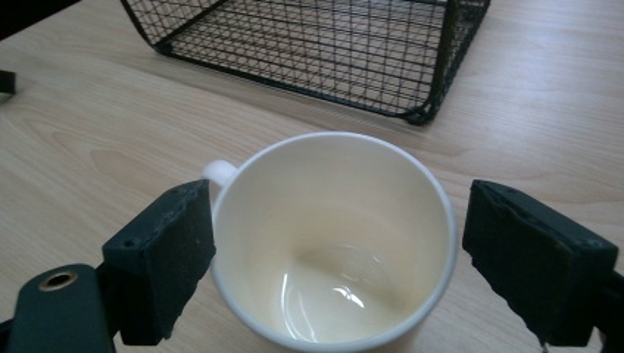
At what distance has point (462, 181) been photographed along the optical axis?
0.715 feet

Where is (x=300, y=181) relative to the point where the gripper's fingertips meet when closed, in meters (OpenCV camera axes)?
(-0.013, -0.004, 0.029)

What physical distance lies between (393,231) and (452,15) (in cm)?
12.9

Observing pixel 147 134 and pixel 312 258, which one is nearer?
pixel 312 258

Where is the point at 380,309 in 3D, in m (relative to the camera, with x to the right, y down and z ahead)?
(0.037, 0.072, 0.172)

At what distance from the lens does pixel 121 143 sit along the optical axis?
28.0 centimetres

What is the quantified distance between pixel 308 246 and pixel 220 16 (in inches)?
13.92

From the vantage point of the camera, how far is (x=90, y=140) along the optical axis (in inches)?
11.32

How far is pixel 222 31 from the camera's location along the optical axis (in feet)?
1.266

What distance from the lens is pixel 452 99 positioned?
270mm

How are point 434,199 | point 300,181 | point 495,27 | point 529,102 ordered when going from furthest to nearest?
point 495,27, point 529,102, point 300,181, point 434,199

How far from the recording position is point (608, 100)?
24.9 cm

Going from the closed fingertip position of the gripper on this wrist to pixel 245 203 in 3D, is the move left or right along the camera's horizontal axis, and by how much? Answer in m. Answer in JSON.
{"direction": "left", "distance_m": 0.035}

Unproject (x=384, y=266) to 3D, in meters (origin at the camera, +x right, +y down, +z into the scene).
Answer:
(0.041, 0.051, 0.180)

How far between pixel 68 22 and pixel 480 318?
60.1 centimetres

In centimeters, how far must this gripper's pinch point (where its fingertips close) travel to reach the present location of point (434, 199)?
3.4

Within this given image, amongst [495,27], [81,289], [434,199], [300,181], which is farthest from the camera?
[495,27]

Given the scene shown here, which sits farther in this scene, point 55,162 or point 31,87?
point 31,87

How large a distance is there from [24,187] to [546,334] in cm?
34.4

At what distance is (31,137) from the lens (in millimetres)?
299

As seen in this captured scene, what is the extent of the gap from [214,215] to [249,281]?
0.051m

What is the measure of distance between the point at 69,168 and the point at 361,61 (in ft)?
0.915

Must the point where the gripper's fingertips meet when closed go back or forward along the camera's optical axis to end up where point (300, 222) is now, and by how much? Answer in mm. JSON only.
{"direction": "forward", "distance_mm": 50}

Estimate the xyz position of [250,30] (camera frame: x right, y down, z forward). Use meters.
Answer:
(-0.072, -0.174, 0.379)

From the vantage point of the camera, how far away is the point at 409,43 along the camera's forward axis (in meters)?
0.327

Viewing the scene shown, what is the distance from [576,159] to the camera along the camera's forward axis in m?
0.219

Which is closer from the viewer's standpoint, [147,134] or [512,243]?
[512,243]
